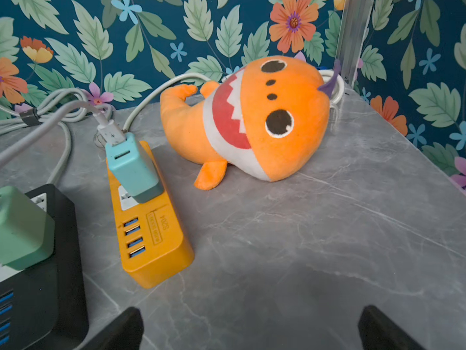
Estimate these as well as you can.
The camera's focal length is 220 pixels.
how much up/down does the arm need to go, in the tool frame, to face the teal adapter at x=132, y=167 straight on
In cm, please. 2.9 up
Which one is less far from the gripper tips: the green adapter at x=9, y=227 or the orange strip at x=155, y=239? orange strip
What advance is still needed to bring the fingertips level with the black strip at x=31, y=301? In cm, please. 4.2
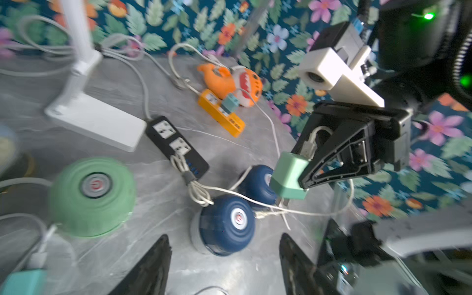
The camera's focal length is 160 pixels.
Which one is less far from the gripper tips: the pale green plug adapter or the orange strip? pale green plug adapter
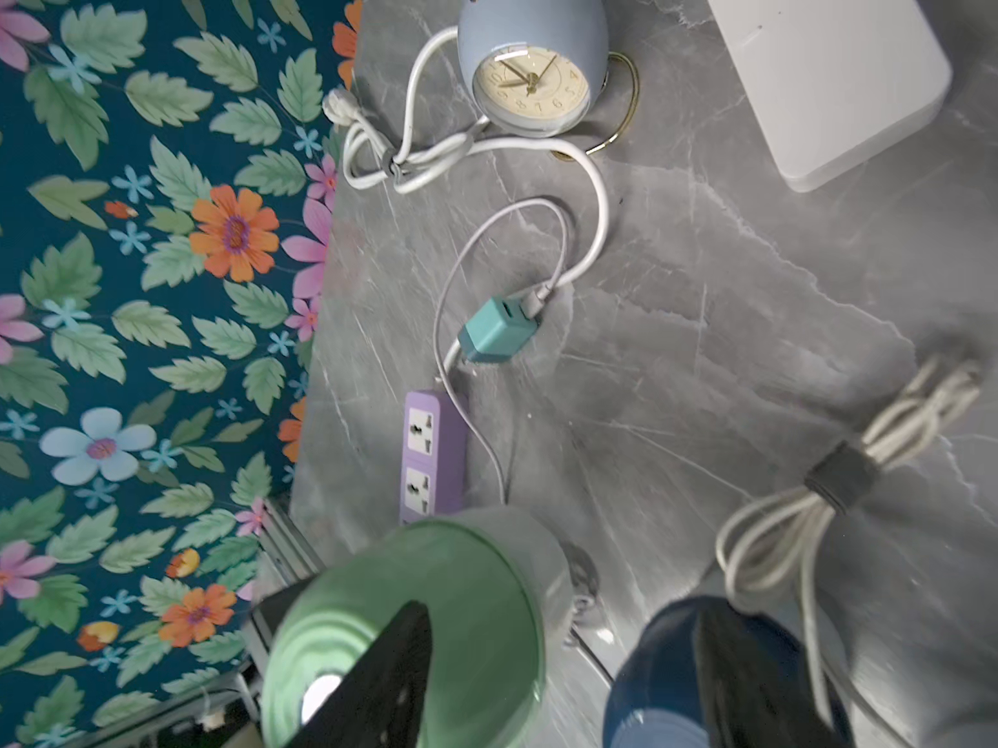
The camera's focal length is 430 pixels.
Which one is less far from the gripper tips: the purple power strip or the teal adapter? teal adapter
